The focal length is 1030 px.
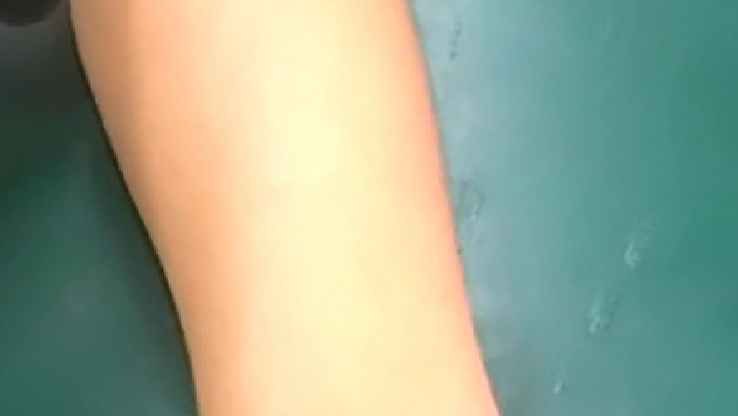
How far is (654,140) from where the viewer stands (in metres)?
0.311

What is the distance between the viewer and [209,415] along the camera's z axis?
0.196m

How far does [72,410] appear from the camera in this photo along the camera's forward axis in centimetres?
24.2

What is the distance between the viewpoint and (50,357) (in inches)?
9.93

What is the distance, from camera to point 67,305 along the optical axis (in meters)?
0.260

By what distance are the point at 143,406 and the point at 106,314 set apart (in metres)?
0.029

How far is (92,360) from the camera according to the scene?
0.824 ft

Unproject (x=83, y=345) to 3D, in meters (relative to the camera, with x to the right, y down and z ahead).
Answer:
(-0.070, 0.034, 0.253)

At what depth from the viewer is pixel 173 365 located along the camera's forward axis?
24.8cm

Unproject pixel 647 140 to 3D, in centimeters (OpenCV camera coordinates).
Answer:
(8.4, -2.1, 31.2)

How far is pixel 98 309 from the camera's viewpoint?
0.259 m

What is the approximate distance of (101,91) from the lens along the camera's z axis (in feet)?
0.824

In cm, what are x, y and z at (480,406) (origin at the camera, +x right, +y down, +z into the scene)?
(2.1, 3.7, 19.2)
